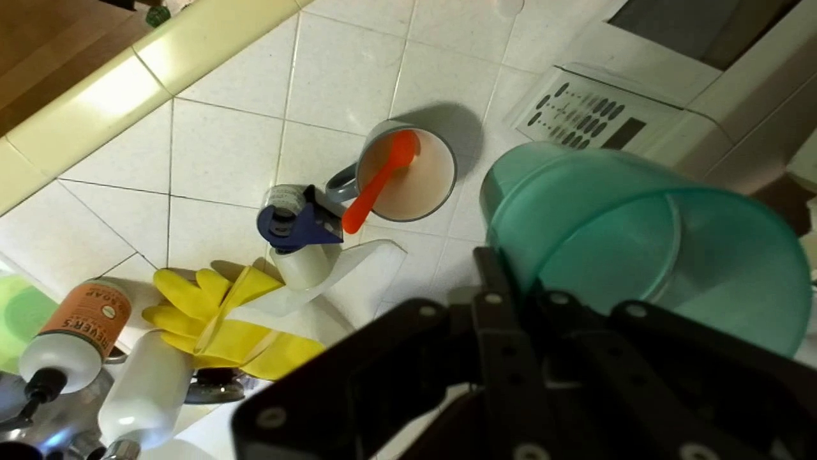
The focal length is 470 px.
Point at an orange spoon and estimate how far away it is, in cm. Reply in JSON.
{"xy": [401, 158], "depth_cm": 49.6}
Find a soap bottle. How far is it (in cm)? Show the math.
Location: (143, 403)
Edge pixels: (113, 384), (176, 418)
Size in the image = sqrt((176 - 113)^2 + (418 - 384)^2) = 72 px
Real size ≈ 7.7 cm
Depth = focal length * real size / size in the image = 470 * 7.7 / 72 = 50.3 cm
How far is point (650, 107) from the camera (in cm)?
35.0
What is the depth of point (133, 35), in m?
1.21
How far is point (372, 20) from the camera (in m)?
0.47
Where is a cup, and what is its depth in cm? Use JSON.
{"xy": [415, 193], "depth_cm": 48.8}
